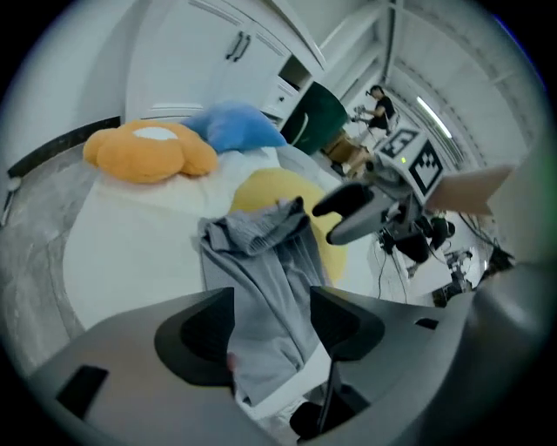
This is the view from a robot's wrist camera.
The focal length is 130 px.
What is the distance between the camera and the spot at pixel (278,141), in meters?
Approximately 0.393 m.
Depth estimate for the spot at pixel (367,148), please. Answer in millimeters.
Approximately 1460 mm.
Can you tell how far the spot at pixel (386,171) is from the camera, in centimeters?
Approximately 14.2 cm.
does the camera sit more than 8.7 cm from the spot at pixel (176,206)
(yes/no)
Yes.
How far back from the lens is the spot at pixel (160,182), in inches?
Approximately 7.7 in.
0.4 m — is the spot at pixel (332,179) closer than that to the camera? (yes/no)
No.
